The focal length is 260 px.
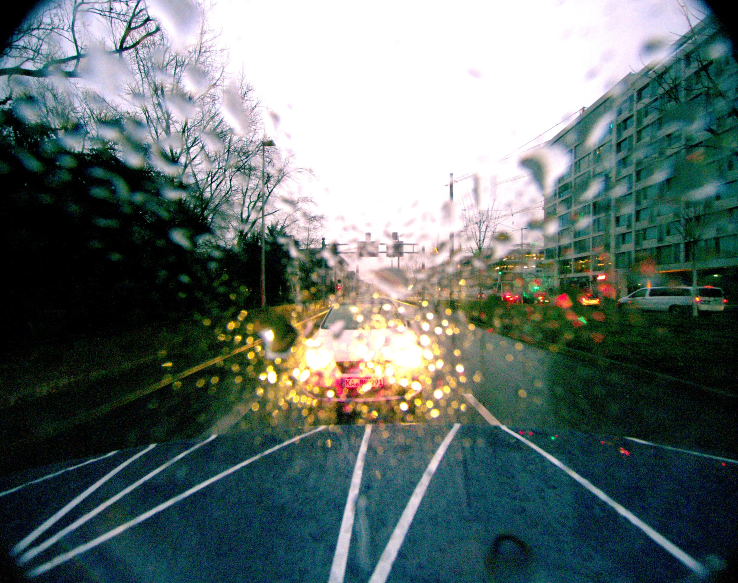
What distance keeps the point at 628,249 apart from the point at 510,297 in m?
19.6

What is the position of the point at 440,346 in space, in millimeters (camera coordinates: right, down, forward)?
(2070, 1560, 7697)

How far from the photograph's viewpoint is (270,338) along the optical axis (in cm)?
950

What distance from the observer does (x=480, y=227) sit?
535 inches

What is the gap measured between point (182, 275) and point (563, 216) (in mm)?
66717

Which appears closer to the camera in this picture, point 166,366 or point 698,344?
point 166,366

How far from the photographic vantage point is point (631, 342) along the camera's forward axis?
7331 millimetres

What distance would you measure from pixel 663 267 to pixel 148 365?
167ft

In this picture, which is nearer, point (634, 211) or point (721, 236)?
point (721, 236)

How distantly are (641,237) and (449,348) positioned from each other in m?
46.6

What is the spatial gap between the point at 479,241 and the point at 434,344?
790cm

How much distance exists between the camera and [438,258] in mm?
23644

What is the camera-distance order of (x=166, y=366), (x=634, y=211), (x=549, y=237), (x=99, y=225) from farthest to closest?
1. (x=549, y=237)
2. (x=634, y=211)
3. (x=99, y=225)
4. (x=166, y=366)

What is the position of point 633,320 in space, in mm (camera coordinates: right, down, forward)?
(12129, 1227, 11934)

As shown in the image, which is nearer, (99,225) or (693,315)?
(99,225)

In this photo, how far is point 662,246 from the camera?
3383 centimetres

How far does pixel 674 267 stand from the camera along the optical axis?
3222cm

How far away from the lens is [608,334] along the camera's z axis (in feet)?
27.9

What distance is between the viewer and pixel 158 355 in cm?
563

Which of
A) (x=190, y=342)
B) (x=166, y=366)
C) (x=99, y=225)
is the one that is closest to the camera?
(x=166, y=366)

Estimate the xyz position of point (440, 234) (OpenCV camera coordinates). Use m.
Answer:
(6.40, -5.48, 23.81)

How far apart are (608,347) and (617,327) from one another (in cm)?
475

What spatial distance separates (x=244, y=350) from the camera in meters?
7.49
